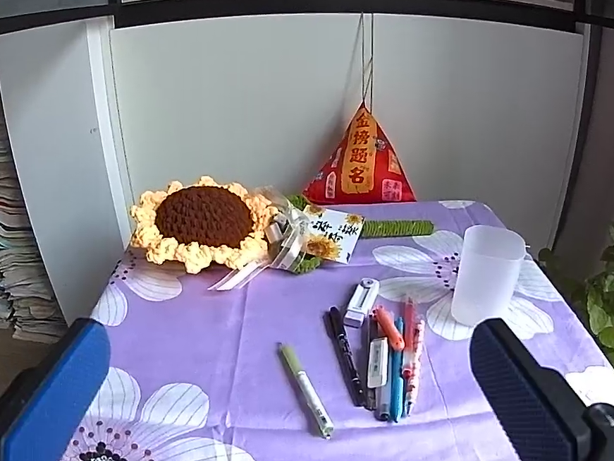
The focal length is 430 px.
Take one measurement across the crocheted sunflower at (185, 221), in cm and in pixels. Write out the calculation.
True span ≈ 19.5 cm
Edges: (130, 211), (266, 237)
Span in pixels = sqrt((266 - 130)^2 + (237 - 211)^2) = 138 px
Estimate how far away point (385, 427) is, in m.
0.34
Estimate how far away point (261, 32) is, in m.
0.78
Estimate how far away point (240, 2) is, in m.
0.78
